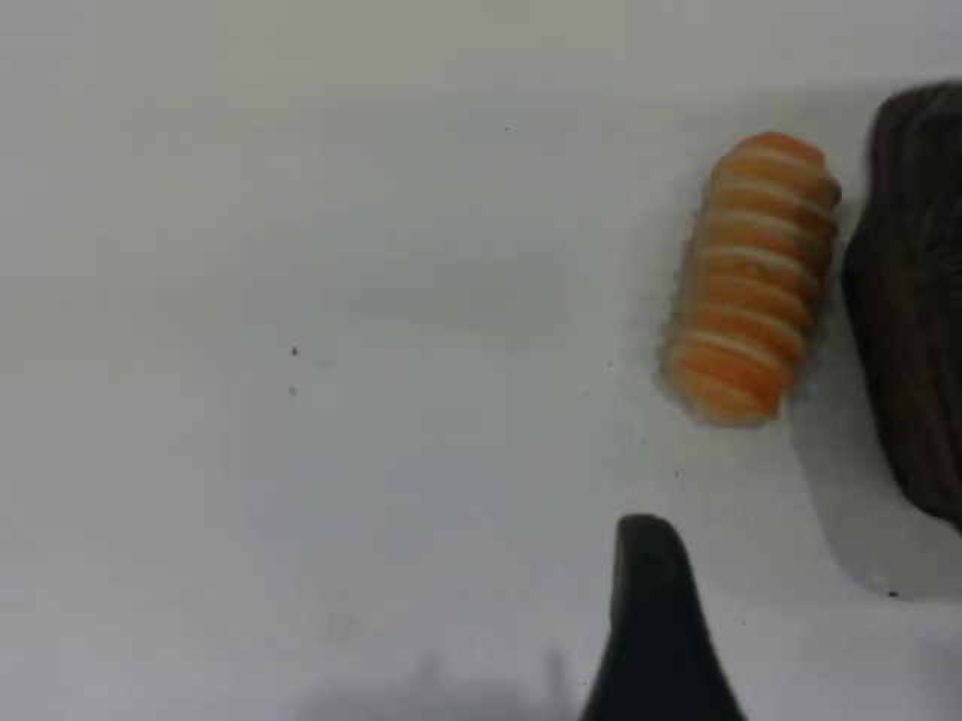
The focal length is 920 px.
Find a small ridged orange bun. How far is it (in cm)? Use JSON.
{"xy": [749, 277], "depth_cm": 41.6}
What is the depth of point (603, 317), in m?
0.455
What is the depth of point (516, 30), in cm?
51.0
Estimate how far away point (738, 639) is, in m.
0.405
